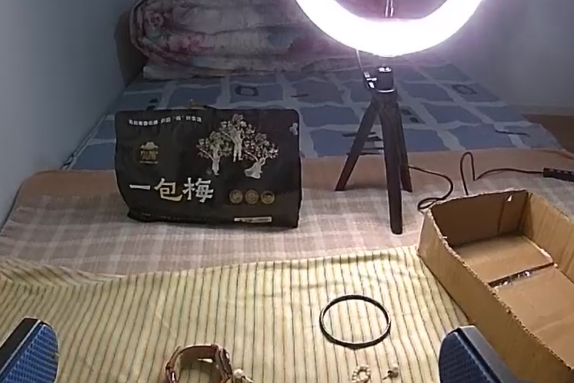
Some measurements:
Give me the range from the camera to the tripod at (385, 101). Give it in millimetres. 562 mm
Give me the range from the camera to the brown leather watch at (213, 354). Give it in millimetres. 401 mm
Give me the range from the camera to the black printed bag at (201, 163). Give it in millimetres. 585 mm
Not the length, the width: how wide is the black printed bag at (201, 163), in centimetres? 14.5 cm
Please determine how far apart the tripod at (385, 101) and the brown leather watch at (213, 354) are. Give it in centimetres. 36.3 cm
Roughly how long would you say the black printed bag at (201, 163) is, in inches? 9.3 in
